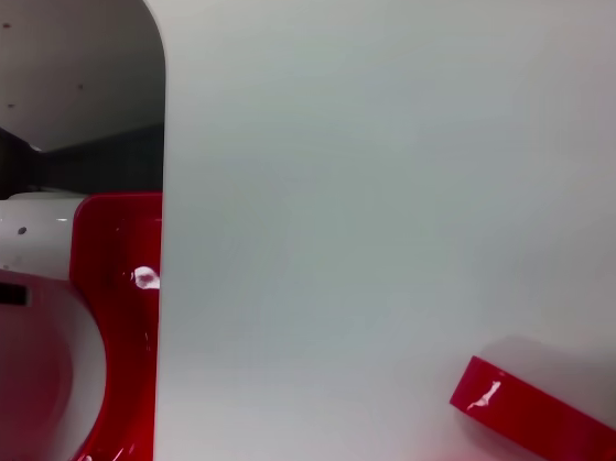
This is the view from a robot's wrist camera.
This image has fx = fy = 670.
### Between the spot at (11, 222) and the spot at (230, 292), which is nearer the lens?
spot at (230, 292)

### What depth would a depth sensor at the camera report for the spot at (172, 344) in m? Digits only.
0.206

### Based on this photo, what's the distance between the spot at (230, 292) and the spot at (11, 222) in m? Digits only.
0.653

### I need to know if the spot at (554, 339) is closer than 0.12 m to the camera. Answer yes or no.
No.

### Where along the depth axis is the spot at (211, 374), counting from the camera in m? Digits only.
0.203

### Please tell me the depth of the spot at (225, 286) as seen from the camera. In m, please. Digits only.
0.206

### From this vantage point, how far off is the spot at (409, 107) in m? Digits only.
0.206

